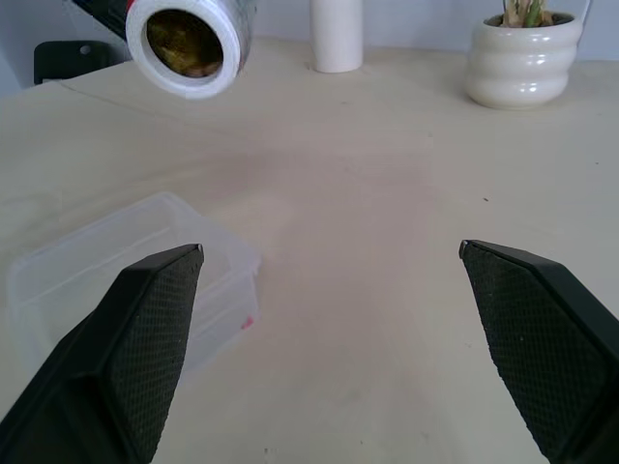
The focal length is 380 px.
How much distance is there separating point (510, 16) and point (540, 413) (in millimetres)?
430

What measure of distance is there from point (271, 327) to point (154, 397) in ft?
0.43

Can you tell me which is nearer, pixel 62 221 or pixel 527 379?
pixel 527 379

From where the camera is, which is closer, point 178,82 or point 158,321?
point 158,321

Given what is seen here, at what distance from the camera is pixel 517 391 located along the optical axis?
3.04 inches

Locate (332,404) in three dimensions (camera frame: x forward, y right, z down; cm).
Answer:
(15.8, 1.2, 7.2)

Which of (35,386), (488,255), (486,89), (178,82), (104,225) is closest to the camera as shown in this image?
(35,386)

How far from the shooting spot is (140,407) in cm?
6.5

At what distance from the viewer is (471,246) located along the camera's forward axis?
9.8 cm

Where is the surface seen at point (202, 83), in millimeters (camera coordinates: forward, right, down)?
(154, -41, -60)

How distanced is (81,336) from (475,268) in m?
0.09

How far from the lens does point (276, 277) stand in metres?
0.23

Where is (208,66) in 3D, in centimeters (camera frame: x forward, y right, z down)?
(15.6, -3.9, -6.8)

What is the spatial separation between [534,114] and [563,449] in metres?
0.40

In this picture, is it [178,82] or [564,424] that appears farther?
[178,82]

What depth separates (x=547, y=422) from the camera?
69 millimetres

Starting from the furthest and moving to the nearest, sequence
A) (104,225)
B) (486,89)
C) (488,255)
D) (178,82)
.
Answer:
(486,89), (104,225), (178,82), (488,255)

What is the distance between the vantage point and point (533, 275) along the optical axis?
0.07m

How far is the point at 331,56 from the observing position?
0.53m

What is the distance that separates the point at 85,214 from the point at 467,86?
391 millimetres

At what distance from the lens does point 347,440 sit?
14.5cm

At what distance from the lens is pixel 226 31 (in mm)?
138
